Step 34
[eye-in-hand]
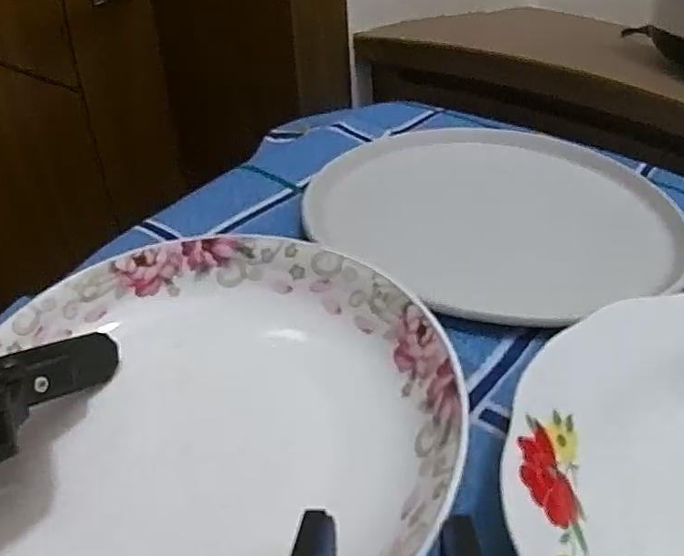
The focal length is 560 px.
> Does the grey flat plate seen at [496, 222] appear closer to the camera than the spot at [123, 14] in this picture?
Yes.
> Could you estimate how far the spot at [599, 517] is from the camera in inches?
5.0
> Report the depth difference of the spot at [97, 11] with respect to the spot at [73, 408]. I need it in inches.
12.5
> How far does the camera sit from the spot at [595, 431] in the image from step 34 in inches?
5.8
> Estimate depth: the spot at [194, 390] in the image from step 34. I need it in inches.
7.3
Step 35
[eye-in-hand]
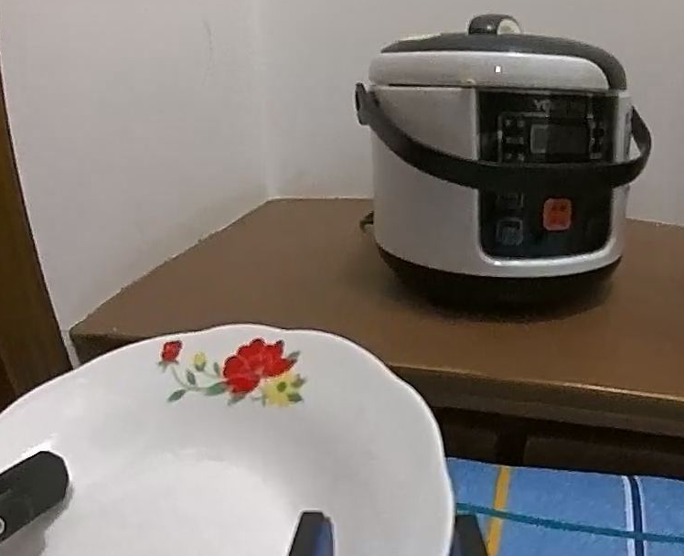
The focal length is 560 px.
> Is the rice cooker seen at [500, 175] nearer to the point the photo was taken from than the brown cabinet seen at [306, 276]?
Yes.
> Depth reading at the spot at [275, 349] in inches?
7.4
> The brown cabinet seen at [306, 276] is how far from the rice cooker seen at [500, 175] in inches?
8.5
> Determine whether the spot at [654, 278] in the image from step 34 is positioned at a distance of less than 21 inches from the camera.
Yes.
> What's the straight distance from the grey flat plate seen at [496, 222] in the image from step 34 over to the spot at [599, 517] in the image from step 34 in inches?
6.9
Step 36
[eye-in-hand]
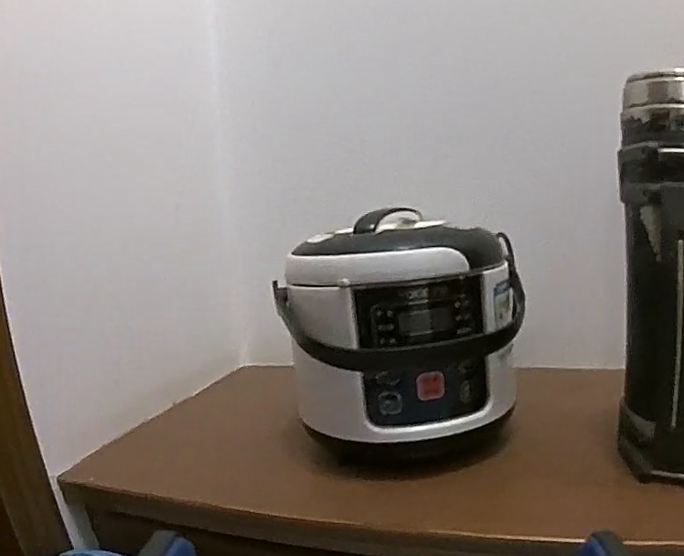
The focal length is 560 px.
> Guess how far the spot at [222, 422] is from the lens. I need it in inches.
25.1
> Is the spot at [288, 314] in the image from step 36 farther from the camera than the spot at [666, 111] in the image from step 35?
No.
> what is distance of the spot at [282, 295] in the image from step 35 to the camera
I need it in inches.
18.7
